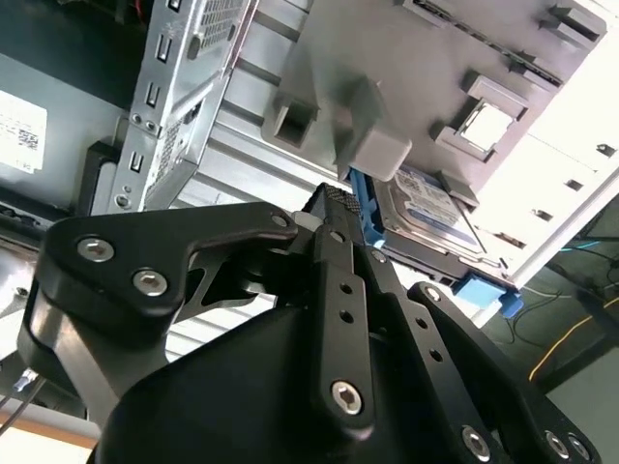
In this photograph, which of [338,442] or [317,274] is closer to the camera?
[338,442]

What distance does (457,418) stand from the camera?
68 mm

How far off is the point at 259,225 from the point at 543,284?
1.673 metres

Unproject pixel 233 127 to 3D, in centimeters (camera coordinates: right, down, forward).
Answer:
(-7.0, -9.7, 36.2)

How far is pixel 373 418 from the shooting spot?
6.2 cm

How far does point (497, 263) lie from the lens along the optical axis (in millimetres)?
267

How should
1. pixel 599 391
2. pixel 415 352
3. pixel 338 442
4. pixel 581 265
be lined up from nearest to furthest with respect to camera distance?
pixel 338 442 → pixel 415 352 → pixel 581 265 → pixel 599 391

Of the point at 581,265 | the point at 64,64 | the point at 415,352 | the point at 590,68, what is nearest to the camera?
the point at 415,352

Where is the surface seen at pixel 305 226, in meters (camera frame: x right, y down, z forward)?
(-0.001, -0.001, 0.130)

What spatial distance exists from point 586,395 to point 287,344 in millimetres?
2076

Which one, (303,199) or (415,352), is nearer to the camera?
(415,352)

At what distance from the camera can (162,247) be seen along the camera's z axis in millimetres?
81

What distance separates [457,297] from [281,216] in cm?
18.1

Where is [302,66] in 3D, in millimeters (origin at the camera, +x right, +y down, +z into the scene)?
(-5, -140, 326)

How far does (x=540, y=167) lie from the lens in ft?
1.216

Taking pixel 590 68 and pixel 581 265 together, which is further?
pixel 581 265

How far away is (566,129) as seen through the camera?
0.349 metres

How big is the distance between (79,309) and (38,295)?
1.2 centimetres

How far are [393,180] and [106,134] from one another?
202 millimetres

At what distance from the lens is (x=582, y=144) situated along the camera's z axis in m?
0.357

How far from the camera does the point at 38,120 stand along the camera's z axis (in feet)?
0.662

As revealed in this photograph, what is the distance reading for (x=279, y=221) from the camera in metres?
0.113

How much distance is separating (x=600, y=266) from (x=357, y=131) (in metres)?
1.583
